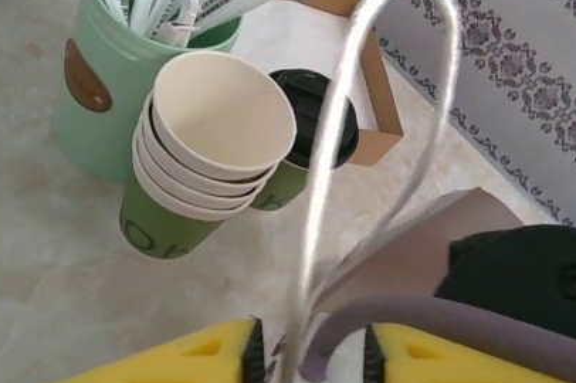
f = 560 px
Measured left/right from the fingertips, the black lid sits 1 cm left.
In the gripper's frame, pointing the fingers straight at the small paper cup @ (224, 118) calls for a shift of 6 cm left and 7 cm down.
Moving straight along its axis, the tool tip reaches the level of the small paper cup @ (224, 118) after 25 cm.
